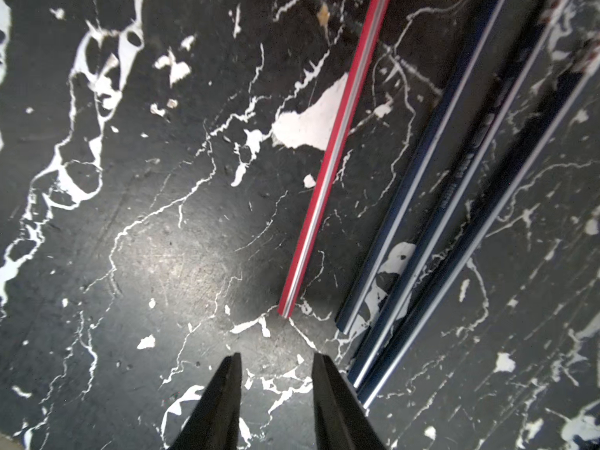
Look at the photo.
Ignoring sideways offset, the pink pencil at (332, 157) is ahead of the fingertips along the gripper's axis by 5.2 cm.
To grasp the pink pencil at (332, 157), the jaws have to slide right.
